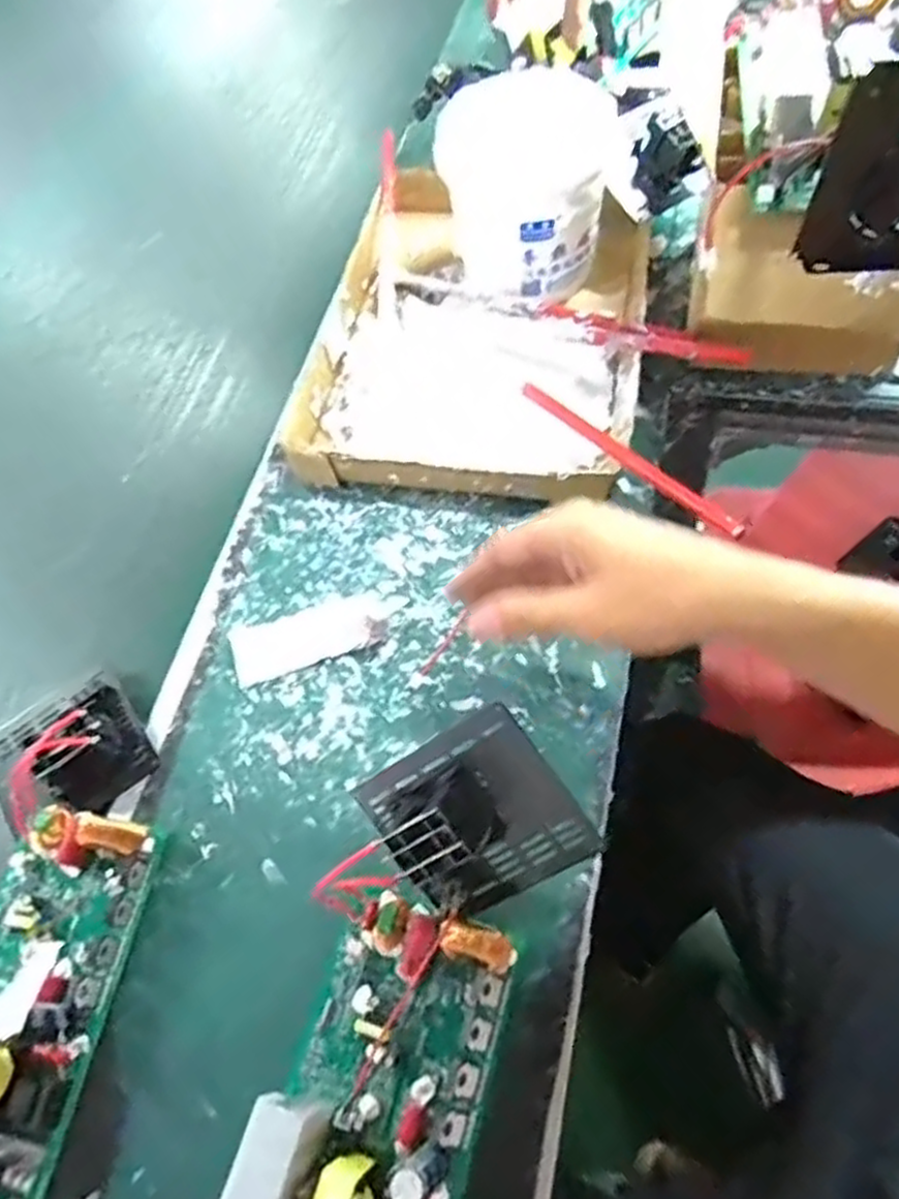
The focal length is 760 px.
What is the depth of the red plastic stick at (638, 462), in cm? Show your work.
Edge pixels: (524, 386), (741, 536)
True size ≈ 16.8 cm
Apparent size = √((741 - 524)² + (536 - 386)²) = 264 px
Distance = focal length × true size / apparent size = 760 × 16.8 / 264 = 48.4 cm
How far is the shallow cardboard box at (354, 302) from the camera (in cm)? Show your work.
Edge pixels: (294, 384), (637, 384)
True size ≈ 26.5 cm
Apparent size = 637 - 294 = 343 px
Distance = focal length × true size / apparent size = 760 × 26.5 / 343 = 58.7 cm
